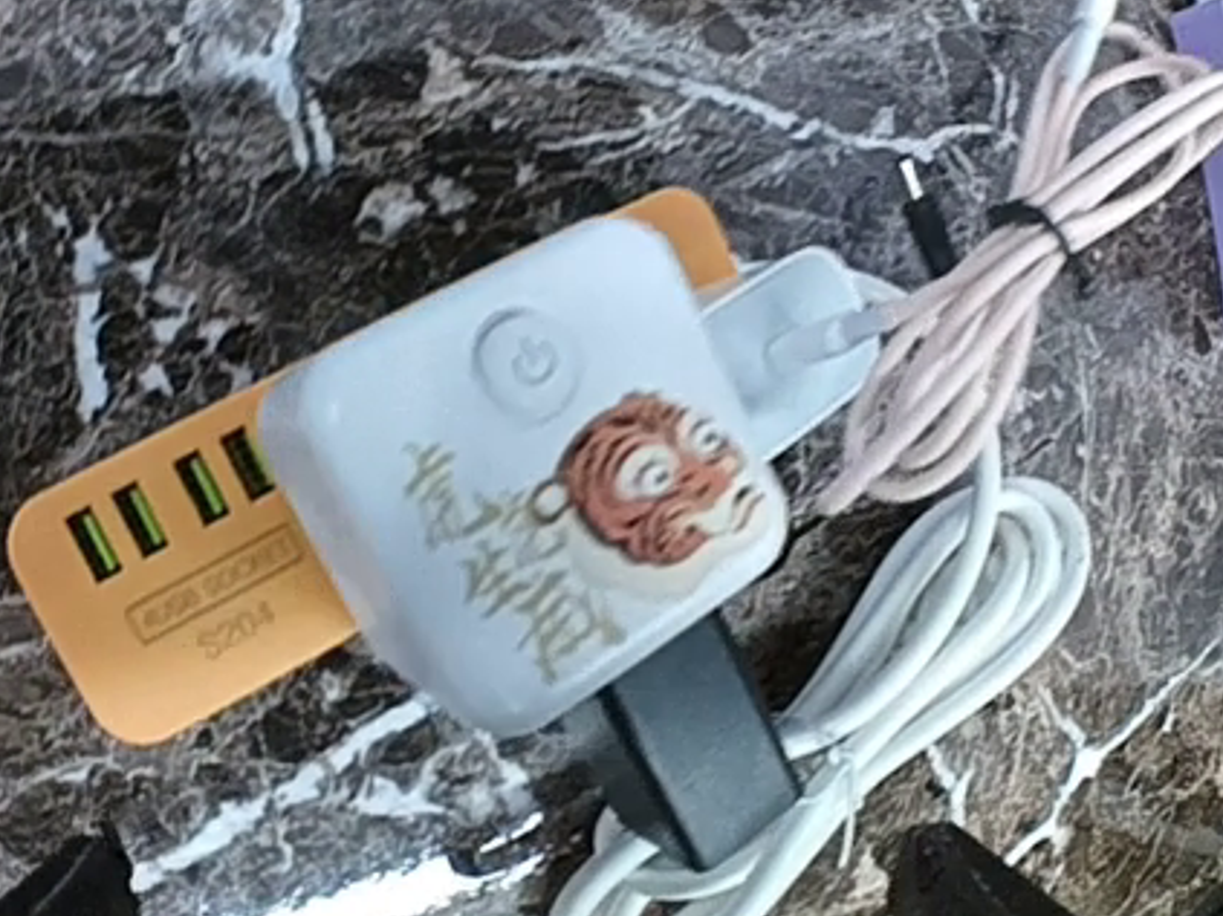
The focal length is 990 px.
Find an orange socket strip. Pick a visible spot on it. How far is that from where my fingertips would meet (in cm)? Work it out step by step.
Where the fingertips would meet: at (528, 898), depth ≈ 9.2 cm
Orange socket strip: at (177, 588), depth ≈ 16.3 cm
Forward = object depth − fingertip depth = 16.3 − 9.2 = 7.1 cm
Right of the fingertips ≈ -5.9 cm
Down from the fingertips ≈ -1.7 cm
Straight-line distance = √(forward² + right² + down²) = √(7.1² + (-5.9)² + (-1.7)²) = 9.4 cm
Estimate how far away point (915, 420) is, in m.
0.129
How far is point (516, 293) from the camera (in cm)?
12.6
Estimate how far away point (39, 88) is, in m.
0.193
